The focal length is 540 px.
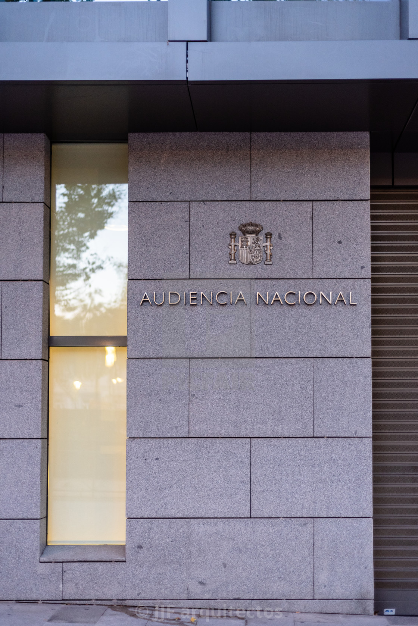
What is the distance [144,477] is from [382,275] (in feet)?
14.6

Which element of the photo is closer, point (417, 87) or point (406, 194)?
point (417, 87)

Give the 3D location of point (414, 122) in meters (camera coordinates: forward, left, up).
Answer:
(7.47, -2.83, 2.63)

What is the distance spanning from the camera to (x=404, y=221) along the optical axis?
805 cm

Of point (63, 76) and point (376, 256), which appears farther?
point (376, 256)

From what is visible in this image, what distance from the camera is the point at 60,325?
7965mm

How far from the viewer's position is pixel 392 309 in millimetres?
7941

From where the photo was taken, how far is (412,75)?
21.9ft

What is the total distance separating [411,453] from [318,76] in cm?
526

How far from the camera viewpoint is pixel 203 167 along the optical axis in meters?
7.73

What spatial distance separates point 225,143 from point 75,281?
2.97 meters

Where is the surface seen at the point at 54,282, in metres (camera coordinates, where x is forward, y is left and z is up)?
(8.05, 2.30, 0.45)

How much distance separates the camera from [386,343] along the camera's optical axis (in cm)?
791

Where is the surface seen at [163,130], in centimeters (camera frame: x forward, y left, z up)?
(777, 65, 261)

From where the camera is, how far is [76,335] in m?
7.95

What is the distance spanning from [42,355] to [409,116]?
602 centimetres

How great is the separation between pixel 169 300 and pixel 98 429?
2130 mm

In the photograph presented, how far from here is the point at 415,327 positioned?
311 inches

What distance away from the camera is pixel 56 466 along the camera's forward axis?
7.78m

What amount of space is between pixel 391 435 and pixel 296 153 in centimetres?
424
